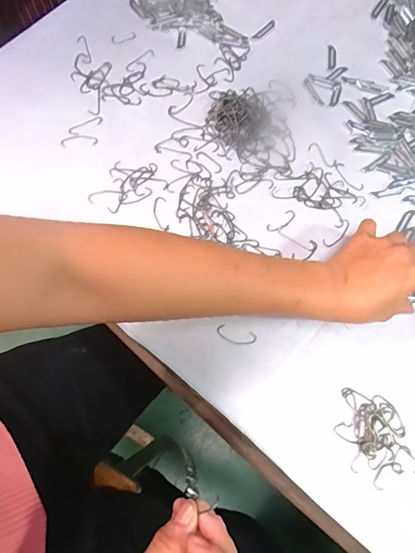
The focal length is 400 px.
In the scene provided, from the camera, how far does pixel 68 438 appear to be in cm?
41.9

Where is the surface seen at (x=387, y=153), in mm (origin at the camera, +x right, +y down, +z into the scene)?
(205, -139, 451)

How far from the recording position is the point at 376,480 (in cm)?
34.5

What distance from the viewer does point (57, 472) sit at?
1.272ft

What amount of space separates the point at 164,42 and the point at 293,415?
0.45 m

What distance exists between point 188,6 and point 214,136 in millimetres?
187

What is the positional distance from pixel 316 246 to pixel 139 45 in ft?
1.06

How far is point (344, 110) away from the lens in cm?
46.8

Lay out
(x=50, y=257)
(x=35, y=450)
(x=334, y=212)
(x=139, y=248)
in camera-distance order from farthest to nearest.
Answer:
(x=334, y=212) → (x=35, y=450) → (x=139, y=248) → (x=50, y=257)

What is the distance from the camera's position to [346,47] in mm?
497

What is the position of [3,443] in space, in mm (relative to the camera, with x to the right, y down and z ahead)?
(-174, 143, 340)

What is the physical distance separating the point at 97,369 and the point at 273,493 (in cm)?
79.7

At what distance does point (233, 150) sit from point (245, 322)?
19.6cm

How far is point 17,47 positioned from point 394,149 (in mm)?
454

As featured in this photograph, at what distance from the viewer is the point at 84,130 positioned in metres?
0.44

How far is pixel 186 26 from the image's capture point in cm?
49.6

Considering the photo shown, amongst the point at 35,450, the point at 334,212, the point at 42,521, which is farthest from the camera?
the point at 334,212

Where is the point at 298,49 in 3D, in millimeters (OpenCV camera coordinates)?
(113, -280, 493)

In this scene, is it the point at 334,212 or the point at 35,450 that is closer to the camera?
the point at 35,450

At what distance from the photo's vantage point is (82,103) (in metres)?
0.46

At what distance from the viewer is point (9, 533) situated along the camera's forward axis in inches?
11.41

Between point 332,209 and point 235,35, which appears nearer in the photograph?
point 332,209

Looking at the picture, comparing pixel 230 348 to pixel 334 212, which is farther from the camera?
pixel 334 212
